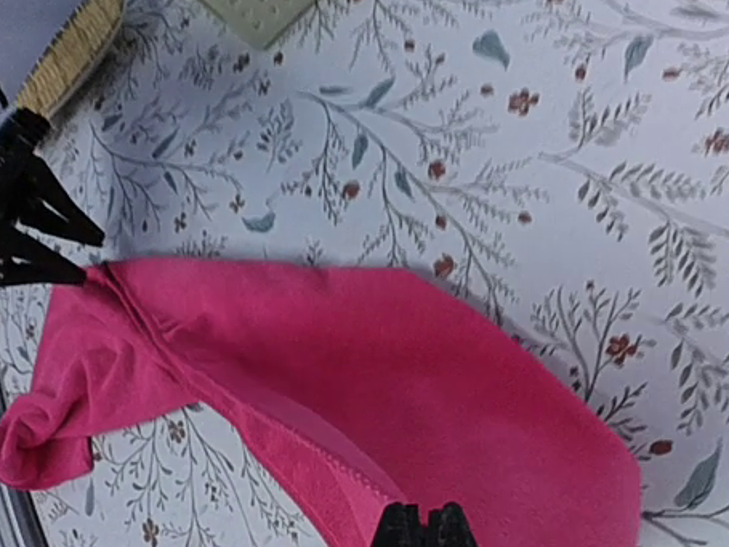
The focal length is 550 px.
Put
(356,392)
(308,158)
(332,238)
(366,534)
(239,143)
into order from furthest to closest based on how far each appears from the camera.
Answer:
1. (239,143)
2. (308,158)
3. (332,238)
4. (356,392)
5. (366,534)

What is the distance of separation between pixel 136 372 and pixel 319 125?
205mm

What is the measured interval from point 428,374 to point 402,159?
0.12 m

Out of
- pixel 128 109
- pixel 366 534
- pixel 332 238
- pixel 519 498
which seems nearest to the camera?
pixel 519 498

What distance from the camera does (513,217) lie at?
10.37 inches

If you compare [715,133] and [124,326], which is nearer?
[715,133]

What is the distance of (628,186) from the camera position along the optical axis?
23.9cm

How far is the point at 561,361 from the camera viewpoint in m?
0.23

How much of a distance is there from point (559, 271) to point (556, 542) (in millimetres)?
123

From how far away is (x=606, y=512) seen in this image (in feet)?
0.63

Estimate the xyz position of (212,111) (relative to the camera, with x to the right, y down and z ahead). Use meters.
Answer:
(-0.120, -0.124, 0.403)

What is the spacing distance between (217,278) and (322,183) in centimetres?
8.6

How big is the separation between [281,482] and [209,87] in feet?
1.01

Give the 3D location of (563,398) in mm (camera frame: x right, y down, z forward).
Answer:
(83, 54, 217)

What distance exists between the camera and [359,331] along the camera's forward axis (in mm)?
273

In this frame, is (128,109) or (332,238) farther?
(128,109)

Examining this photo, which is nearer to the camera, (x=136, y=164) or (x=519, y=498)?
(x=519, y=498)

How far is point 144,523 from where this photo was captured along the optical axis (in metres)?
0.32

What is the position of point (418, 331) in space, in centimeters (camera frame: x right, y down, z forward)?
(2.6, 2.7, 25.7)

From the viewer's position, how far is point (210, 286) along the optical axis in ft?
1.06

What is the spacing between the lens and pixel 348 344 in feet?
0.90

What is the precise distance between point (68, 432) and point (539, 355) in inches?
13.28

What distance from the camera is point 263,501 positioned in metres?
0.28
